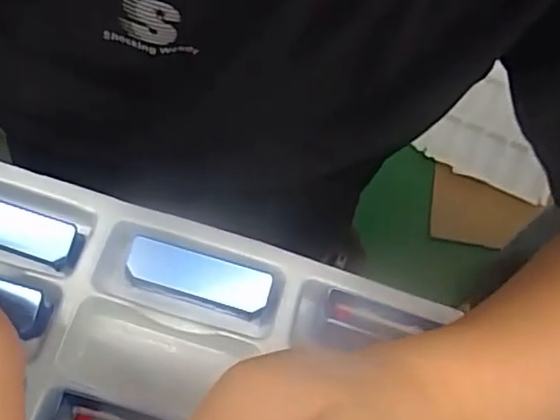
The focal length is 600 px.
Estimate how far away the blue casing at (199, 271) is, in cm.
33.0
